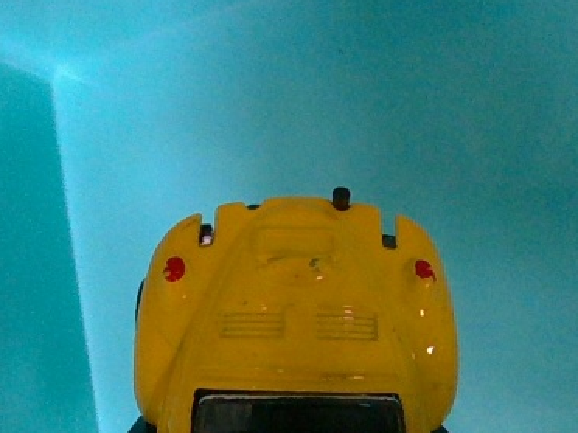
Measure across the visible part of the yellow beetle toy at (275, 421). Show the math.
Physical span ≈ 3.8 cm
Edges: (148, 421), (442, 421)
Span in the image = 442 - 148 = 294 px
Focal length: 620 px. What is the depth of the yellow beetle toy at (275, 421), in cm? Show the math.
Distance from the camera = focal length × physical span / span in the image = 620 × 3.8 / 294 = 8.0 cm
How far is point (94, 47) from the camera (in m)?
0.24
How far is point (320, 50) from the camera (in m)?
0.21
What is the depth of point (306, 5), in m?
0.21
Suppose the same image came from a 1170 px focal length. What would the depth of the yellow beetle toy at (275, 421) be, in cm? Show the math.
Distance from the camera = focal length × physical span / span in the image = 1170 × 3.8 / 294 = 15.1 cm
